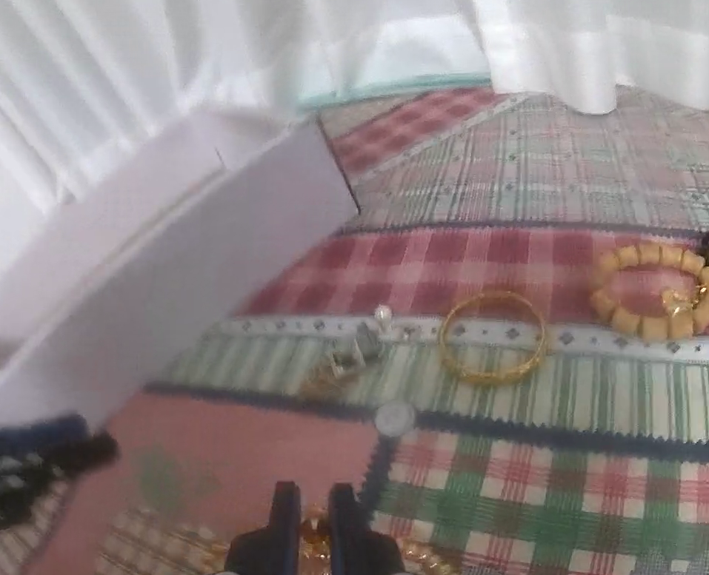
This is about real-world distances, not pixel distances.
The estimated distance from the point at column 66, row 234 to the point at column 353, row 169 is 38.2 cm.
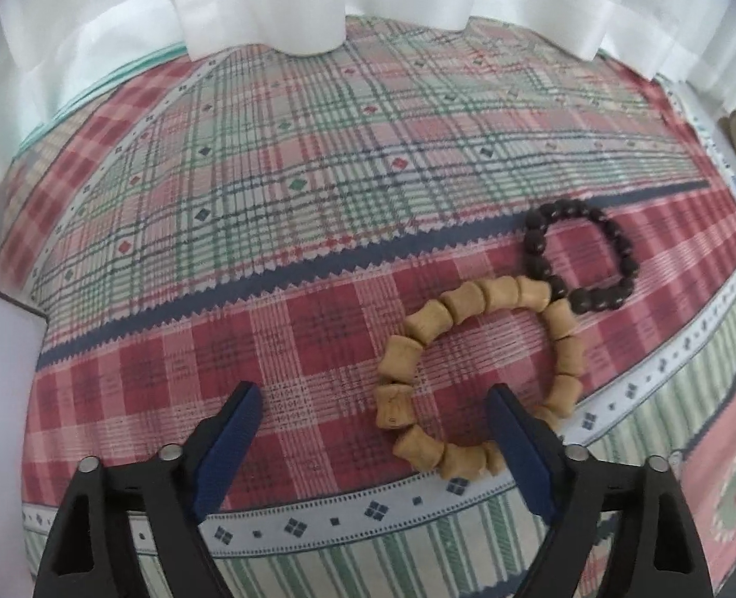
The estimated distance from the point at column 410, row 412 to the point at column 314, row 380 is 3.9 cm.
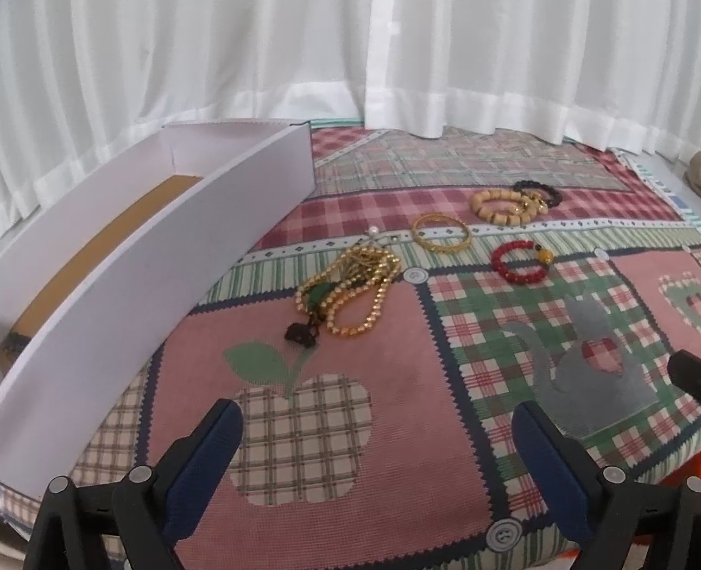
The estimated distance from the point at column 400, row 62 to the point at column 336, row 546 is 67.7 cm.
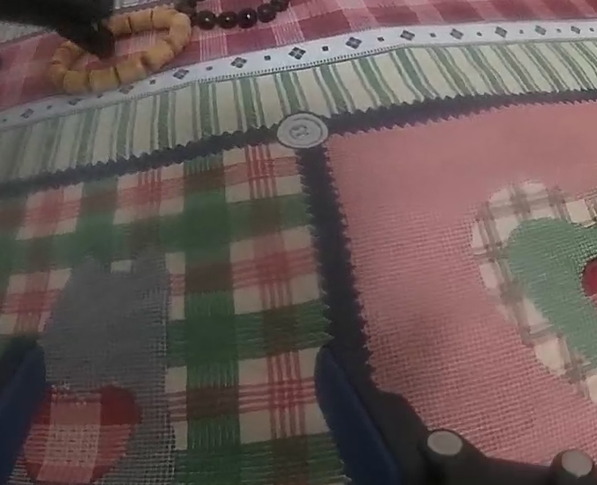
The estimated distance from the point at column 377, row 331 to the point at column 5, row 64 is 31.2 cm.
